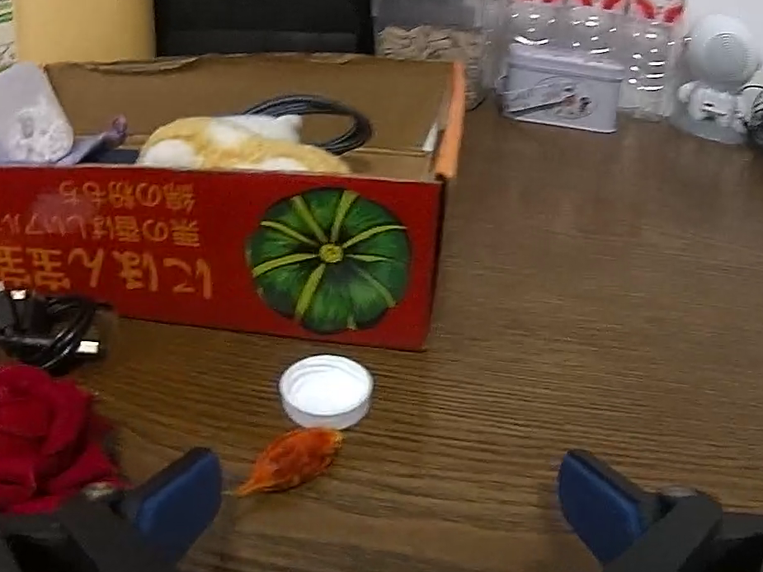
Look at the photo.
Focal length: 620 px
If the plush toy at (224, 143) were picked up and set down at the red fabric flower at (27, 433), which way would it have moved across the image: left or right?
Left
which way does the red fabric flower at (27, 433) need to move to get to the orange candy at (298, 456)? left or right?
Right
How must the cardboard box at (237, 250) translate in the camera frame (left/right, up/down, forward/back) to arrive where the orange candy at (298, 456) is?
3 centimetres right, 6 centimetres down, 4 centimetres back
